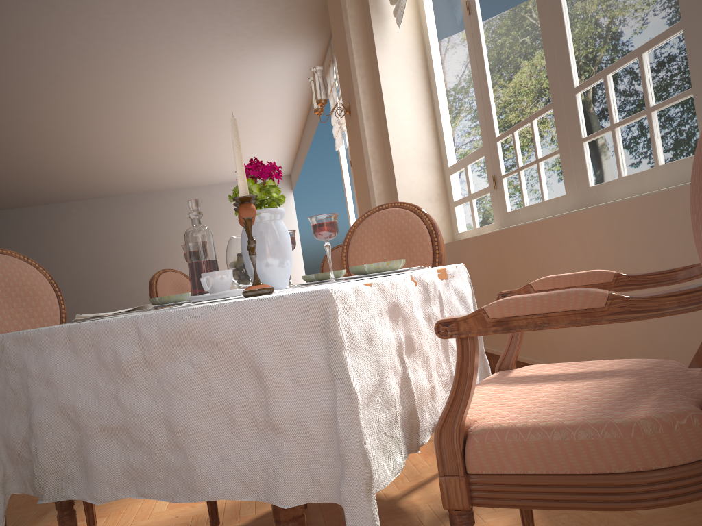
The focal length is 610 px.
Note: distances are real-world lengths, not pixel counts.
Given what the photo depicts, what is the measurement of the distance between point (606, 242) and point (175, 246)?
17120 millimetres

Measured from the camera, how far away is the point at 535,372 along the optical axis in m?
1.27

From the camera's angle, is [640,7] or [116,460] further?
[640,7]

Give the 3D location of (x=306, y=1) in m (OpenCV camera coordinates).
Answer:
(-0.53, -3.22, 7.28)

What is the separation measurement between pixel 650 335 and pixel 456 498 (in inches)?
53.4

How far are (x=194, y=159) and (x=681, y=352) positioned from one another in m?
14.0

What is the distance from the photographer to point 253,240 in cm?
106

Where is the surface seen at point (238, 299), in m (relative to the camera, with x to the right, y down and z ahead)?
(-0.19, 0.05, 1.04)

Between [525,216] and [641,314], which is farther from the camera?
[525,216]

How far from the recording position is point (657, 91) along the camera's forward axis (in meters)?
2.03

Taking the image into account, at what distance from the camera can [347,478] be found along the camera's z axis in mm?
833

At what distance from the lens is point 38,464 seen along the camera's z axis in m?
1.08

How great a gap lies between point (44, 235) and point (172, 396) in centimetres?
1874

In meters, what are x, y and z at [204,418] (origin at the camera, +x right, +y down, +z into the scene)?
(-0.23, 0.23, 0.94)

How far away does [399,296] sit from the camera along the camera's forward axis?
106cm

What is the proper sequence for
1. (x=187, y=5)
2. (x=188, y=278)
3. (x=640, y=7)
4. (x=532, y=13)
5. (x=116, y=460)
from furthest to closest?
1. (x=187, y=5)
2. (x=188, y=278)
3. (x=532, y=13)
4. (x=640, y=7)
5. (x=116, y=460)

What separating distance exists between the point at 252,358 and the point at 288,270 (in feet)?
1.39

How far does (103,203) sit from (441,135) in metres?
15.8

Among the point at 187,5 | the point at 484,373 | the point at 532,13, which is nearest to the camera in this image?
the point at 484,373

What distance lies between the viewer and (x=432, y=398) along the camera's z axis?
1.16 metres

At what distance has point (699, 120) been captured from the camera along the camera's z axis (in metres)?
1.85

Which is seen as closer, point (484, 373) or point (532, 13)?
point (484, 373)

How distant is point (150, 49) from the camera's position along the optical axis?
7.97m
